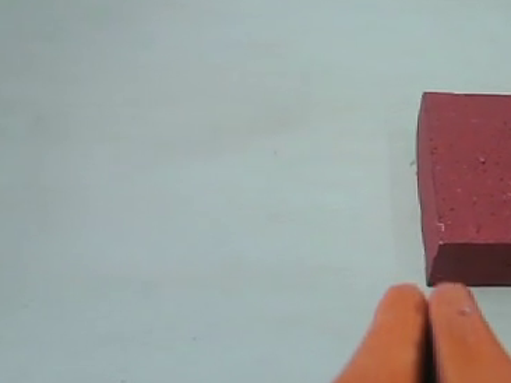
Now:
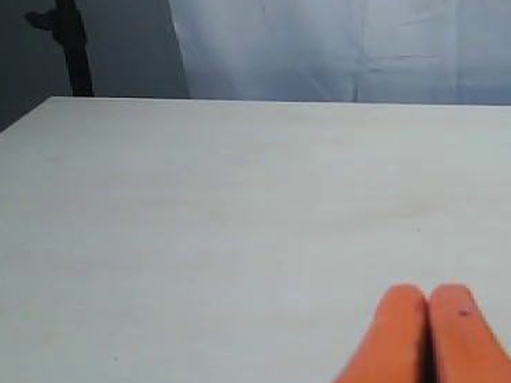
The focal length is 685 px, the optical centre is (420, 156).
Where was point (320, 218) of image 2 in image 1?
[162, 134]
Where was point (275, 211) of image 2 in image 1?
[109, 121]
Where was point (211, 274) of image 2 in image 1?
[35, 217]
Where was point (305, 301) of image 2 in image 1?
[144, 255]
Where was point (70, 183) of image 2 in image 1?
out of view
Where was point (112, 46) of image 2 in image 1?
out of view
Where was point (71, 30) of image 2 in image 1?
out of view
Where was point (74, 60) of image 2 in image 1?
out of view
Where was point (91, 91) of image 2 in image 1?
out of view
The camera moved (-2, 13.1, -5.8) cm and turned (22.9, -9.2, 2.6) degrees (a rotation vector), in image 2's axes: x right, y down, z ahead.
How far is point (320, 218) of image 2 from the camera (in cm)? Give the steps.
Match in image 1: (162, 134)
Lens distortion: small
Without the rotation = (162, 134) rotated by (-22.9, 9.2, -2.6) degrees = (275, 424)
Disparity in y = 424 - 218 = 206 px
Pixels from centre = 424 - 156 = 268 px
Depth = (focal length × move down - pixels from centre × move ahead) / disparity = (685 × 13.1 - 268 × (-5.8)) / 206 = (8973.5 - (-1554.4)) / 206 = 10527.9 / 206 = 51.1 cm
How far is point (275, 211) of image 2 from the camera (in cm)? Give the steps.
Match in image 1: (109, 121)
Lens distortion: small
Without the rotation = (109, 121) rotated by (-22.9, 9.2, -2.6) degrees = (225, 411)
Disparity in y = 411 - 211 = 200 px
Pixels from centre = 411 - 156 = 255 px
Depth = (focal length × move down - pixels from centre × move ahead) / disparity = (685 × 13.1 - 255 × (-5.8)) / 200 = (8973.5 - (-1479)) / 200 = 10452.5 / 200 = 52.3 cm
